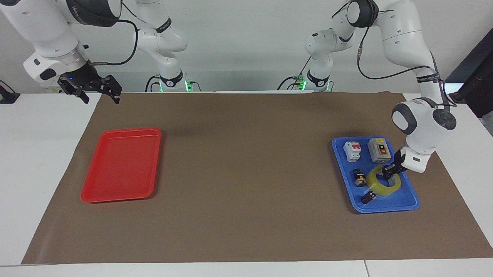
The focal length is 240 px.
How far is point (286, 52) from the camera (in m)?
1.771
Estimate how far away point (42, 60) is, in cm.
52.9
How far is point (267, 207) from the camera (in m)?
0.888
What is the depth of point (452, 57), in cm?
188.0
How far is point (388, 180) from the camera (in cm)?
94.6
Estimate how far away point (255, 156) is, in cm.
102.3
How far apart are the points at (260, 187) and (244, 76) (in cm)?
123.3
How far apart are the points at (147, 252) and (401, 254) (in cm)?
86.2
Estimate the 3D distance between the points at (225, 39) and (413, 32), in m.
1.209
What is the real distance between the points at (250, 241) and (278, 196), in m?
0.195
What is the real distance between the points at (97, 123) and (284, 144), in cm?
87.8
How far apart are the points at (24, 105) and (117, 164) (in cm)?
65.2
